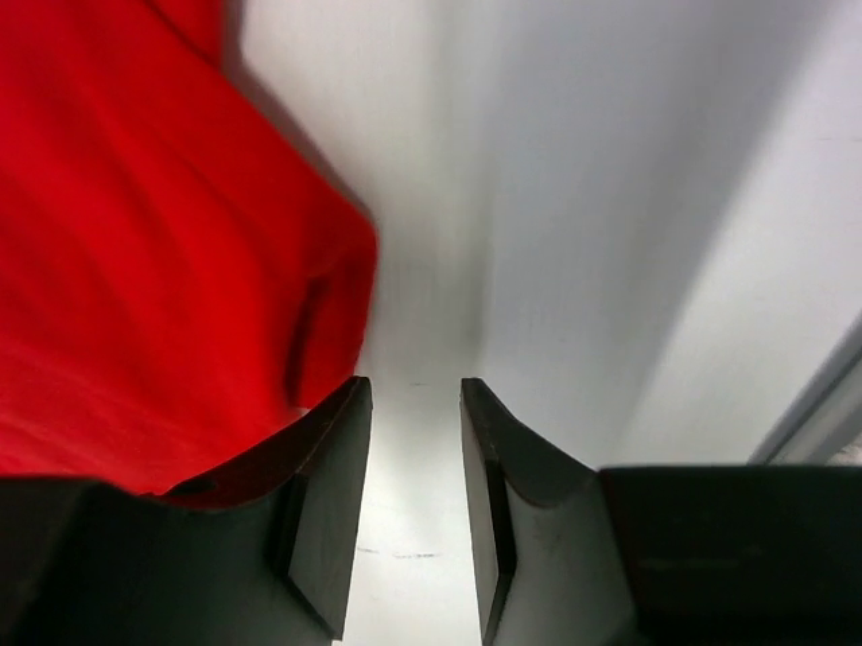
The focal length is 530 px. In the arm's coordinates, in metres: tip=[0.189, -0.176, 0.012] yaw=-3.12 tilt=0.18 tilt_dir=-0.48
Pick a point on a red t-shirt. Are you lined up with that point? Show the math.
Red t-shirt: at (186, 275)
Going straight down, the gripper lands at: (421, 357)
Offset right in the picture ≈ -0.054 m
Offset up in the picture ≈ 0.037 m
Picture right, in the arm's axes = (cos(yaw), sin(yaw)) = (cos(-3.12), sin(-3.12)) = (-1.000, -0.022)
Picture up, in the arm's axes = (-sin(yaw), cos(yaw)) = (0.022, -1.000)
Move = offset right · picture right + offset up · picture up = -0.054 · (-1.000, -0.022) + 0.037 · (0.022, -1.000) = (0.055, -0.036) m
Target = tip + move = (0.189, -0.176) + (0.055, -0.036) = (0.244, -0.212) m
Distance to move = √(0.055² + (-0.036)²) = 0.066 m
Lined up (within 0.02 m)? 0.066 ≥ 0.02, so no
